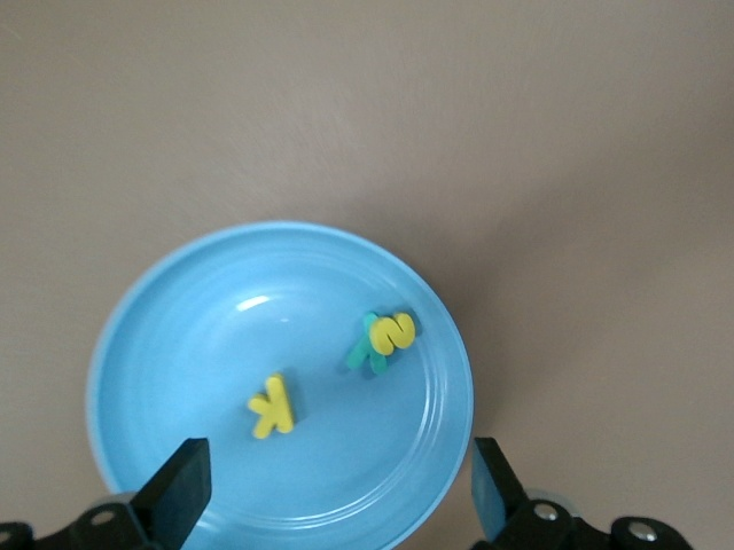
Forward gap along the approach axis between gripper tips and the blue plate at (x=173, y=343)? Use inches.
3.1 inches.
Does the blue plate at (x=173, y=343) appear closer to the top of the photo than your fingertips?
Yes.
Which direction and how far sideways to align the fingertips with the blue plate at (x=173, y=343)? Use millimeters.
97 millimeters to the left.
